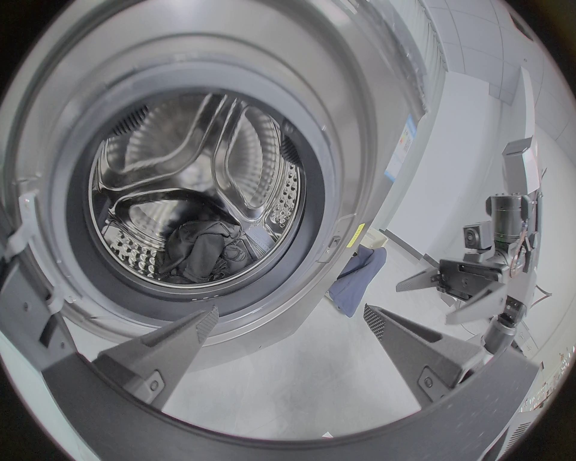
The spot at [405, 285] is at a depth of 171 millimeters.
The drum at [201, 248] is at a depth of 309 millimeters.
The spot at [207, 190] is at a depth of 369 millimeters.
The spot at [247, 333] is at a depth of 290 millimeters.
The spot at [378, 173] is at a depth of 206 millimeters.
